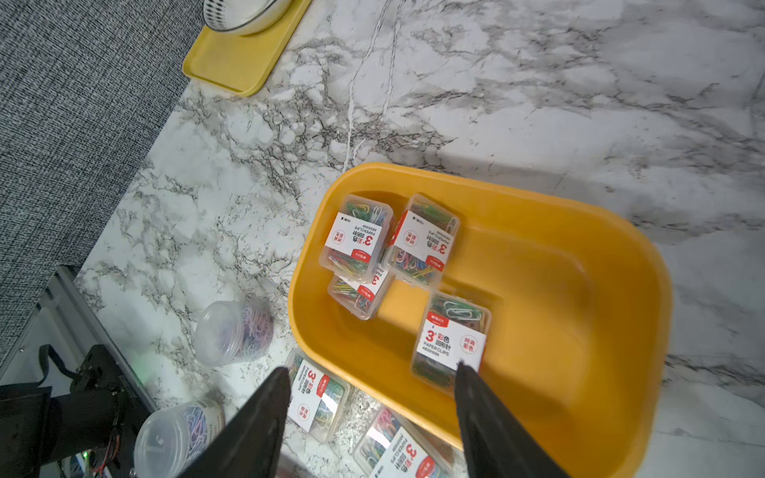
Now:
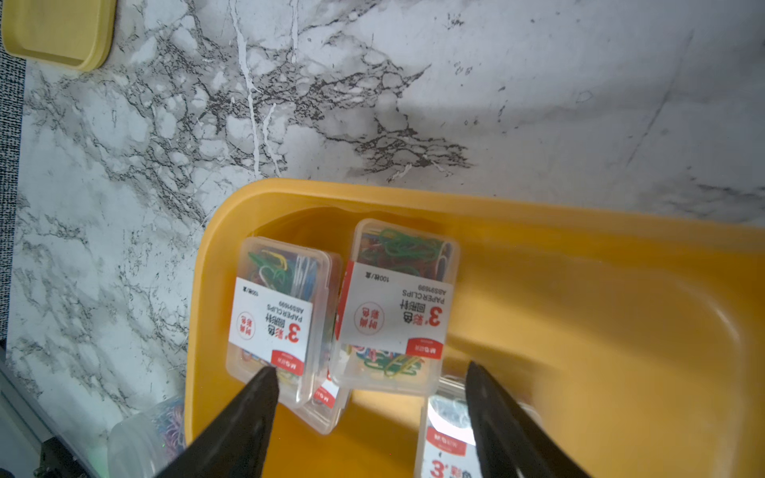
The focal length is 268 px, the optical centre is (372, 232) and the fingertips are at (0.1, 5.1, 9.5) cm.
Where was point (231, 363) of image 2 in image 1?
[322, 259]
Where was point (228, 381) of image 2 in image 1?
[318, 269]
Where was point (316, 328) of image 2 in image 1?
[380, 241]
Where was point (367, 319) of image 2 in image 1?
[409, 238]
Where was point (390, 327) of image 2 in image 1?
[420, 246]
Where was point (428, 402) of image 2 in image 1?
[431, 298]
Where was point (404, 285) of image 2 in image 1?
[430, 228]
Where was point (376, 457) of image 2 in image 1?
[387, 350]
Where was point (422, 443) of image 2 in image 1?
[424, 321]
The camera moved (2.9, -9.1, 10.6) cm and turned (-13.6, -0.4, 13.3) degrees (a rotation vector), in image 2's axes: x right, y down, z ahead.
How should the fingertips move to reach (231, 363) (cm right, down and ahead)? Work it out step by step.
Same point in image 1: (322, 259)
Lens distortion: small
Without the rotation = (322, 259) rotated by (13.6, 0.4, -13.3) degrees = (324, 206)
Disparity in y = 206 - 363 = -157 px
Pixels from centre = 206 - 232 = -26 px
Depth = (focal length · move down - pixels from centre · move ahead) / disparity = (268 · (-9.1) - (-26) · 10.6) / (-157) = (-2438.8 - (-275.6)) / (-157) = -2163.2 / (-157) = 13.8 cm
Right of the camera ≈ -7.3 cm
Down from the camera ≈ 6.3 cm
From the fingertips = (right, down, depth) - fingertips = (-7.3, 6.3, 13.8) - (0.1, 5.1, 9.5) = (-7.4, 1.2, 4.3) cm
Would closing now pinch that exact spot? no
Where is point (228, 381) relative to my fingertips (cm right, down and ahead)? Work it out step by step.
Same point in image 1: (318, 269)
Lens distortion: small
Without the rotation = (318, 269) rotated by (13.6, 0.4, -13.3) degrees = (323, 217)
Disparity in y = 217 - 381 = -164 px
Pixels from centre = 217 - 232 = -15 px
Depth = (focal length · move down - pixels from centre · move ahead) / disparity = (268 · (-9.1) - (-15) · 10.6) / (-164) = (-2438.8 - (-159)) / (-164) = -2279.8 / (-164) = 13.9 cm
Right of the camera ≈ -7.5 cm
Down from the camera ≈ 7.3 cm
From the fingertips = (right, down, depth) - fingertips = (-7.5, 7.3, 13.9) - (0.1, 5.1, 9.5) = (-7.6, 2.2, 4.4) cm
Would closing now pinch that exact spot? no
